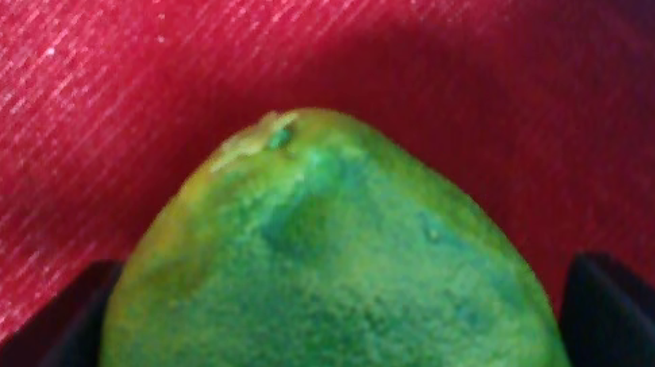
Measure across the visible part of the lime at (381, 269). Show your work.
Physical size: about 4.8 cm
Edge pixels: (123, 269), (531, 269)
Size in the image = 531 - 123 = 408 px
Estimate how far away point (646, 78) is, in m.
0.134
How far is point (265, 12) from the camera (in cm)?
12.3
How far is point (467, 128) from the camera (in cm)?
13.3
